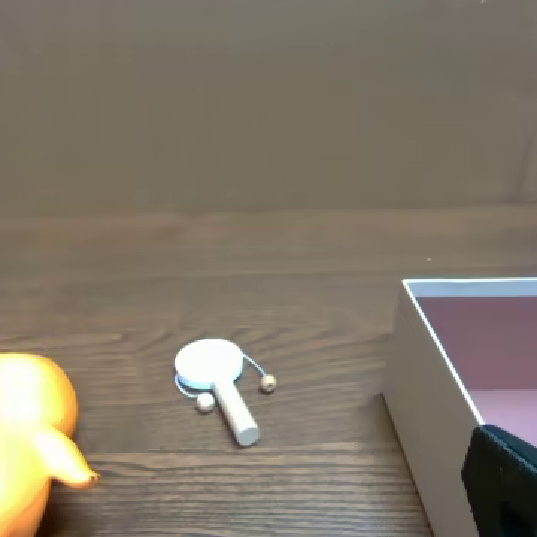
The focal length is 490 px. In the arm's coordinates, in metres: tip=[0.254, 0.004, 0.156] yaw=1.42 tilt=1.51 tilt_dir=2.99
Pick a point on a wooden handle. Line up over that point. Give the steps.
Wooden handle: pixel (242, 424)
Going straight down, the gripper lands: below the picture
Gap right in the picture ≈ 0.004 m
Gap up in the picture ≈ 0.144 m
Picture right, in the arm's axes = (cos(yaw), sin(yaw)) = (cos(1.42), sin(1.42)) = (0.150, 0.989)
Picture up, in the arm's axes = (-sin(yaw), cos(yaw)) = (-0.989, 0.150)
Move = gap right × picture right + gap up × picture up = 0.004 × (0.150, 0.989) + 0.144 × (-0.989, 0.150) = (-0.142, 0.026) m
Target = tip + move = (0.254, 0.004) + (-0.142, 0.026) = (0.112, 0.030) m
Length of the move = √((-0.142)² + 0.026²) = 0.144 m
Already lined up (within 0.02 m)? 0.144 ≥ 0.02, so no
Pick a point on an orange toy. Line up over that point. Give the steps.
Orange toy: pixel (17, 390)
Going straight down, the gripper lands: below the picture
Gap right in the picture ≈ -0.119 m
Gap up in the picture ≈ 0.131 m
Picture right, in the arm's axes = (cos(yaw), sin(yaw)) = (cos(1.42), sin(1.42)) = (0.150, 0.989)
Picture up, in the arm's axes = (-sin(yaw), cos(yaw)) = (-0.989, 0.150)
Move = gap right × picture right + gap up × picture up = -0.119 × (0.150, 0.989) + 0.131 × (-0.989, 0.150) = (-0.147, -0.098) m
Target = tip + move = (0.254, 0.004) + (-0.147, -0.098) = (0.107, -0.094) m
Length of the move = √((-0.147)² + (-0.098)²) = 0.177 m
Already lined up (within 0.02 m)? 0.177 ≥ 0.02, so no
